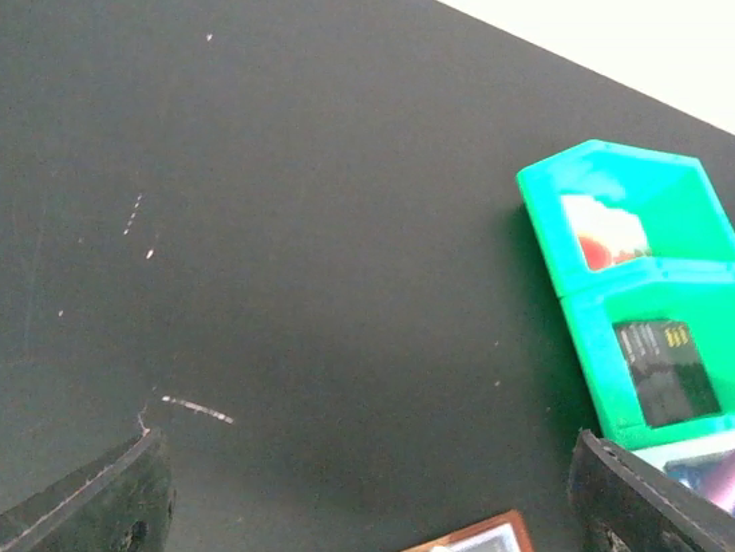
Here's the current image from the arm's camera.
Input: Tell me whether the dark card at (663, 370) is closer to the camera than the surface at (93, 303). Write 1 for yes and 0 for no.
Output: 0
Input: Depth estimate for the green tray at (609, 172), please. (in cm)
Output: 47.9 centimetres
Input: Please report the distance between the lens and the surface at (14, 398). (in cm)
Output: 26.6 centimetres
